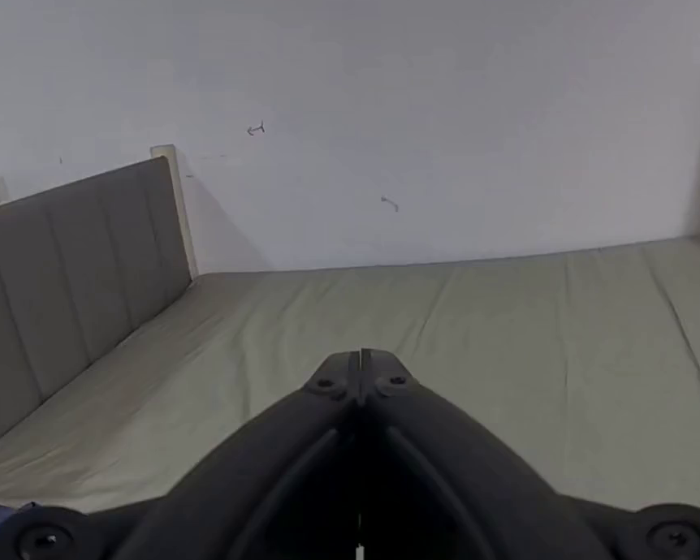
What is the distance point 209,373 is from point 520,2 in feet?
3.482

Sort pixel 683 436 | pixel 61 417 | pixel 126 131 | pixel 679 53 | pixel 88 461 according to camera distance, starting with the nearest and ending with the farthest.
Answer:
pixel 683 436, pixel 88 461, pixel 61 417, pixel 679 53, pixel 126 131

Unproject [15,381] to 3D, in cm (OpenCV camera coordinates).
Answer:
(-57.1, 21.1, 66.9)

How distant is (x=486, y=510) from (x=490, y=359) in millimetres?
735

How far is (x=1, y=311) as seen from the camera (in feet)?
2.124

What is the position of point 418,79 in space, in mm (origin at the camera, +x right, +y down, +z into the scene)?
(168, -478, 1031)

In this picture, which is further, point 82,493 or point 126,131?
point 126,131

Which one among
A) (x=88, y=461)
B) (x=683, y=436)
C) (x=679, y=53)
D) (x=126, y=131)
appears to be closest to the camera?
(x=683, y=436)

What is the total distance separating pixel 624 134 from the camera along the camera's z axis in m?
0.997

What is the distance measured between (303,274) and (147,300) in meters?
0.410

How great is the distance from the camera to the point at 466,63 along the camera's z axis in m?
0.996

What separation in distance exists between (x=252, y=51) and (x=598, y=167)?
0.945 meters

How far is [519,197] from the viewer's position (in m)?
1.107

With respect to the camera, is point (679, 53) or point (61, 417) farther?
point (679, 53)

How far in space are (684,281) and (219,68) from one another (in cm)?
124.7

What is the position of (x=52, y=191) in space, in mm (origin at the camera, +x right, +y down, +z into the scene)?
(-585, -143, 777)

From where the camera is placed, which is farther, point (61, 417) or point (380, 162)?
point (380, 162)

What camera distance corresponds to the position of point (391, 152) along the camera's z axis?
3.660 feet

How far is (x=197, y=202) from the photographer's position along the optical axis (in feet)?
4.137

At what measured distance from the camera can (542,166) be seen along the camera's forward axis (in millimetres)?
1066

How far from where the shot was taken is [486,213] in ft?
3.727

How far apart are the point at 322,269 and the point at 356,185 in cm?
24.4

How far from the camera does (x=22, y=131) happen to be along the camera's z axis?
1283mm
